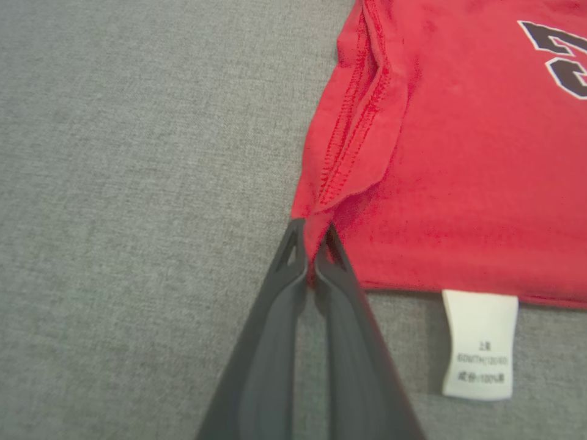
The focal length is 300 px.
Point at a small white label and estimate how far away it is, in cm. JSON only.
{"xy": [482, 312], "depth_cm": 10.3}
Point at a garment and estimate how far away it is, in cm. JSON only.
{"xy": [495, 179], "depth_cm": 13.0}
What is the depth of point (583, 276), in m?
0.110
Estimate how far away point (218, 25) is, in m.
0.179
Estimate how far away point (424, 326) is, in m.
0.103
